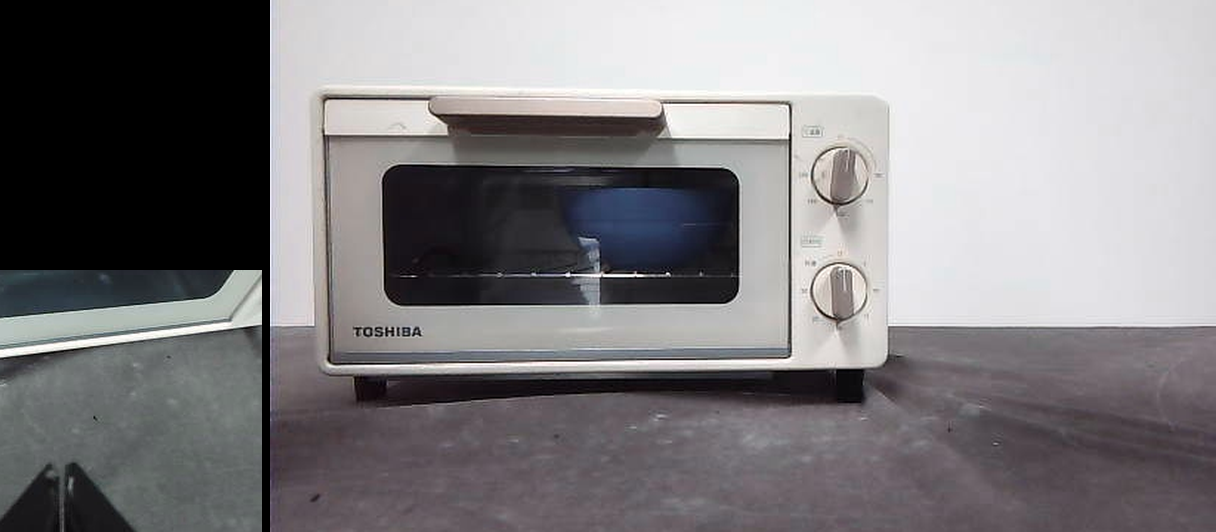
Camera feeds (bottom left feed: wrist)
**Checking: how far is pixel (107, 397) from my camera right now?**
Around 45.3 centimetres.

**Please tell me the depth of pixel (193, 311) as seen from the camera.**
Around 47.7 centimetres.

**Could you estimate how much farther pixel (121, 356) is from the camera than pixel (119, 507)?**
Around 7.7 centimetres.

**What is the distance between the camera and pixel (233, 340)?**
Around 54.1 centimetres.

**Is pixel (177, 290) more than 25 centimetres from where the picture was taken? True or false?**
True.

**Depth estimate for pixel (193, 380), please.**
Around 49.6 centimetres.

